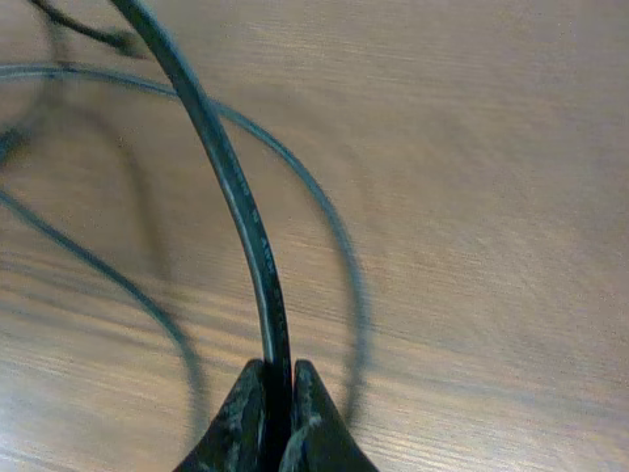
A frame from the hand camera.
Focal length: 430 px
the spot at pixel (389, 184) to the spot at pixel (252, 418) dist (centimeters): 21
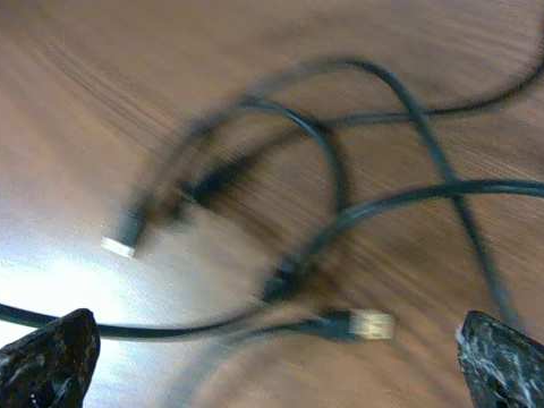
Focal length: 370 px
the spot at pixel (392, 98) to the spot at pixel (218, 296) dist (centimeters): 16
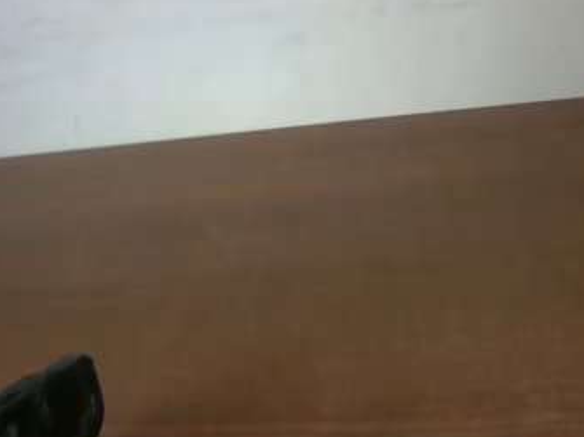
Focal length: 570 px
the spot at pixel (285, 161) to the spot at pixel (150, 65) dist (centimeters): 19
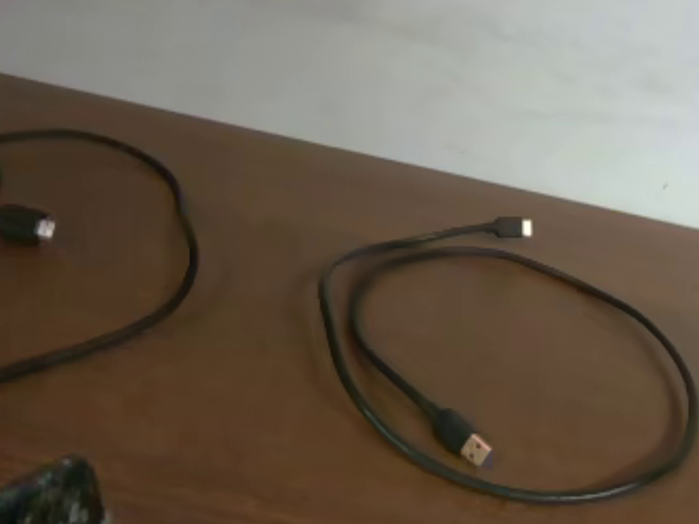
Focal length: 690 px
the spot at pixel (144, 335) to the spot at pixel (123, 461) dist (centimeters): 9
